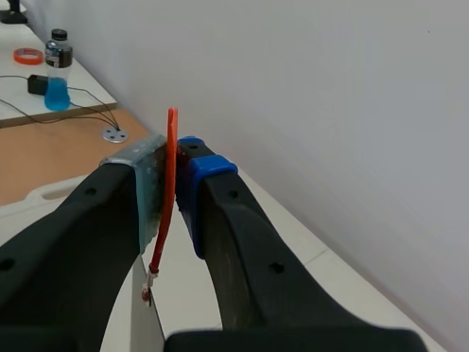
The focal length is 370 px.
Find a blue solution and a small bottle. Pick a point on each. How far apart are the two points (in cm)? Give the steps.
Blue solution: at (57, 99), depth: about 103.4 cm
Small bottle: at (59, 50), depth: about 94.1 cm
Offset in the image plane: about 12.3 cm
Depth offset = 103.4 - 94.1 = 9.3 cm
Distance = sqrt(offset in the image plane^2 + depth offset^2) = sqrt(12.3^2 + 9.3^2) = 15.4 cm
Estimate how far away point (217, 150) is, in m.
0.89
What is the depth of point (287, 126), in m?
0.72
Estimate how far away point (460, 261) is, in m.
0.54
